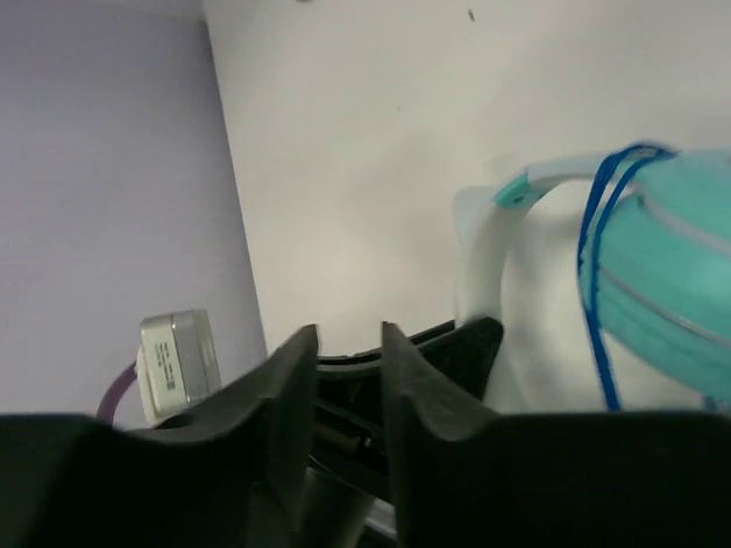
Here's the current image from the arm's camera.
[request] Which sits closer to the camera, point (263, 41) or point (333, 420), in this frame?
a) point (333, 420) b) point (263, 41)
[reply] a
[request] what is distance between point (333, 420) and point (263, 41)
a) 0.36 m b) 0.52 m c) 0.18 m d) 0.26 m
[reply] b
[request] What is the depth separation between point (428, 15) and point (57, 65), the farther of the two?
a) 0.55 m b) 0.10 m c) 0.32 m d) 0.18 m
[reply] c
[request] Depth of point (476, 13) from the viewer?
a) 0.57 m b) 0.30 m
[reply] b
